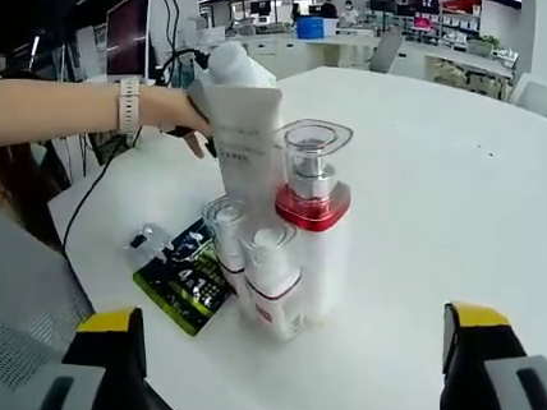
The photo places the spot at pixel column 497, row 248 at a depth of 237 millimeters.
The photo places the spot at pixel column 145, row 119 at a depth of 243 millimeters.
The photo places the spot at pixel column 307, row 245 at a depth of 151 millimeters.
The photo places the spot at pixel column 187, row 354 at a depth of 202 millimeters.
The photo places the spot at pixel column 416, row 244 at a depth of 269 millimeters.
